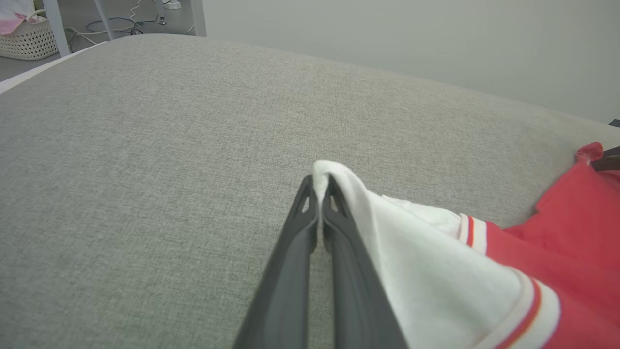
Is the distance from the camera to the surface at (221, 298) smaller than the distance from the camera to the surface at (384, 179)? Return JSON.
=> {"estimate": true}
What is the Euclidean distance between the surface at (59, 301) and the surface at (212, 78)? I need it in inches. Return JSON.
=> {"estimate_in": 8.5}
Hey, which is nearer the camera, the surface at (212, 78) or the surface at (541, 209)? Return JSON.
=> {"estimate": "surface at (541, 209)"}
